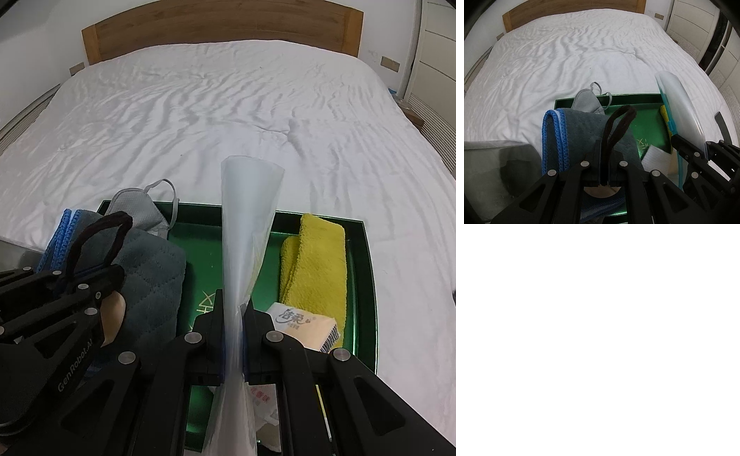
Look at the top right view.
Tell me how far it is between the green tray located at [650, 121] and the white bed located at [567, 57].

29.1 cm

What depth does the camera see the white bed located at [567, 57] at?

28.0 cm

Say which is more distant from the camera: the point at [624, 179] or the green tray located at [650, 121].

the green tray located at [650, 121]

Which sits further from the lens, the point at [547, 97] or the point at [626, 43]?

the point at [626, 43]

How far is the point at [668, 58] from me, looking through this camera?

31.0 cm

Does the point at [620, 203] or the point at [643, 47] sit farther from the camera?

the point at [643, 47]

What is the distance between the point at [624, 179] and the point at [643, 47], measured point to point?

43.8 cm

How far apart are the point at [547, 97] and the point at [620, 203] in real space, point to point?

22.8 cm

